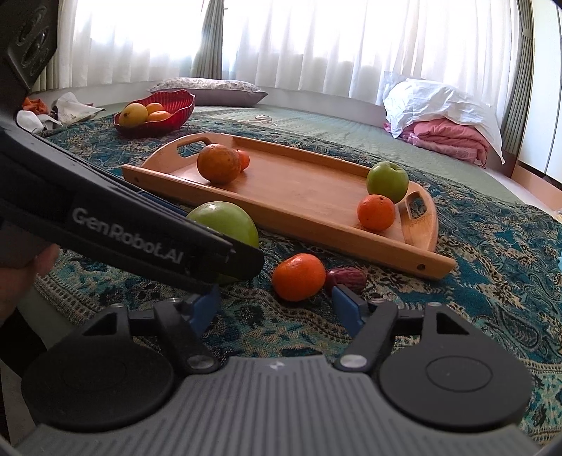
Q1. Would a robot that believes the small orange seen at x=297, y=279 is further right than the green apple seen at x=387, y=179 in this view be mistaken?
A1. yes

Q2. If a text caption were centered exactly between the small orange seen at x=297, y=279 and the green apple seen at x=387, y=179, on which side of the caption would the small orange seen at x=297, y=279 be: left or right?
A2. left

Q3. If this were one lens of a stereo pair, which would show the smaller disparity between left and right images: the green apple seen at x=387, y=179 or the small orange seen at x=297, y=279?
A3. the green apple

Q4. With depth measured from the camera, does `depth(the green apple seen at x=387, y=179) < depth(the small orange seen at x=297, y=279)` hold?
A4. no

